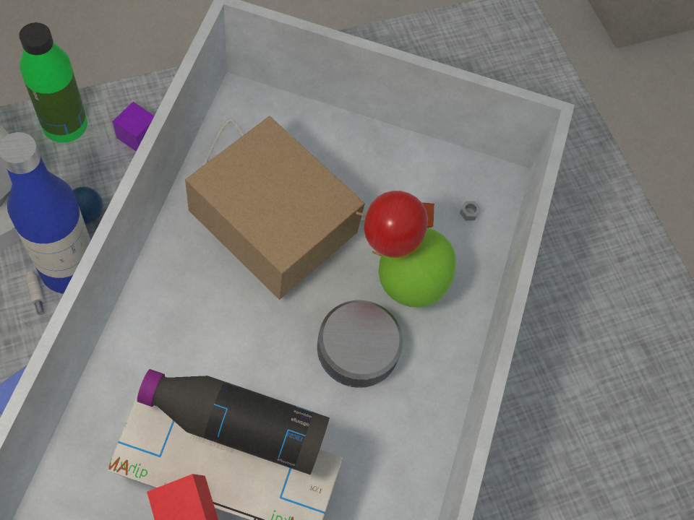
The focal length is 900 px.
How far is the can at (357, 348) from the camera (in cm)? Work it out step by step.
Physical size: about 8.8 cm
Endpoints: (347, 385), (371, 301)
Size in pixels = sqrt((371 - 347)^2 + (385 - 301)^2) = 87 px
Depth = focal length * physical size / size in pixels = 900 * 8.8 / 87 = 91.0 cm
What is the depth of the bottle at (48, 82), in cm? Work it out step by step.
Physical size: about 5.0 cm
Endpoints: (27, 90), (74, 74)
Size in pixels = sqrt((74 - 27)^2 + (90 - 74)^2) = 50 px
Depth = focal length * physical size / size in pixels = 900 * 5.0 / 50 = 90.0 cm
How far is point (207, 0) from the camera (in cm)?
218.7
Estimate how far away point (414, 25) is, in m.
1.129
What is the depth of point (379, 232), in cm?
84.8
